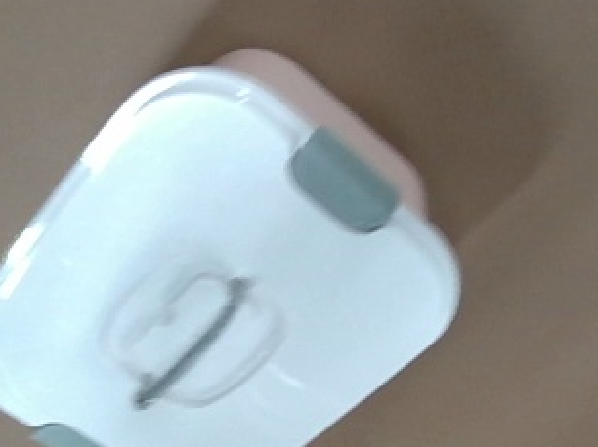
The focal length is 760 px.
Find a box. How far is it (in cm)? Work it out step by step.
Position in the image: (155, 250)
Edge pixels: (71, 171), (346, 411)
Apparent span = sqrt((346 - 71)^2 + (411 - 171)^2) = 365 px
Actual span: about 23.6 cm
Depth = focal length * actual span / apparent span = 760 * 23.6 / 365 = 49.1 cm
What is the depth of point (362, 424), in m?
0.758
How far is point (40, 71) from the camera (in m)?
0.566
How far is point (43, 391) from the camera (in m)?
0.538
